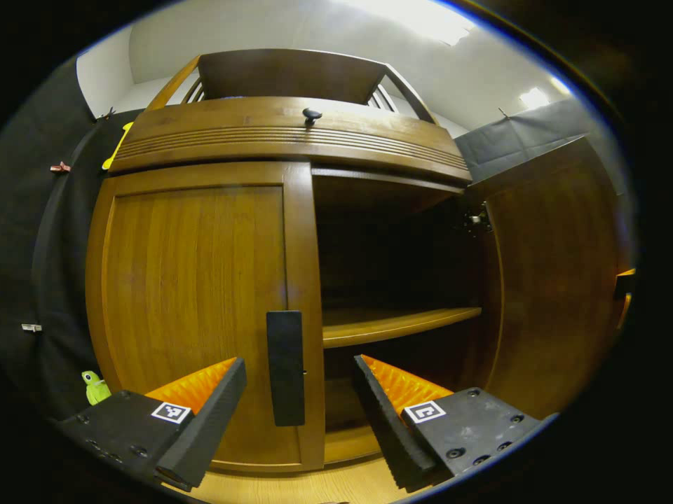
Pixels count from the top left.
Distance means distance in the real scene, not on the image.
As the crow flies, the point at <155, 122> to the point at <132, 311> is 313 millimetres.
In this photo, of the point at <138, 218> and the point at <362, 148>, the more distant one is the point at <362, 148>.
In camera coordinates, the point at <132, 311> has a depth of 155 millimetres.
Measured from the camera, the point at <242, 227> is 213 millimetres away.
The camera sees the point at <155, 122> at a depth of 199 millimetres.
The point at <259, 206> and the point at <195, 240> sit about 80 millimetres from each other.
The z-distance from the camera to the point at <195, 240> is 195 millimetres.
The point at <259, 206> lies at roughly 223 millimetres from the camera.
